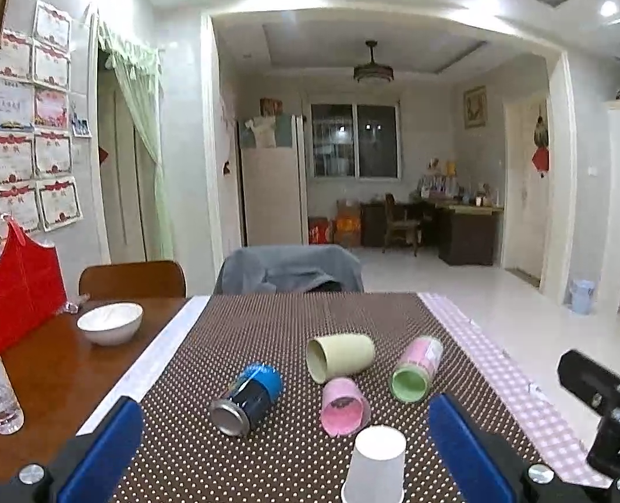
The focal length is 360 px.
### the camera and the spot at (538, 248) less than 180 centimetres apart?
no

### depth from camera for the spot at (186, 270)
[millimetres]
~2657 millimetres

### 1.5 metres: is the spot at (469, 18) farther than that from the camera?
yes

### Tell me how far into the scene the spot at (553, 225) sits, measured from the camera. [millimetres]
~2959 millimetres

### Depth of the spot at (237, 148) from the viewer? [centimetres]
~396.7 centimetres

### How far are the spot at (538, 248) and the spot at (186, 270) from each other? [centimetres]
~370.2 centimetres

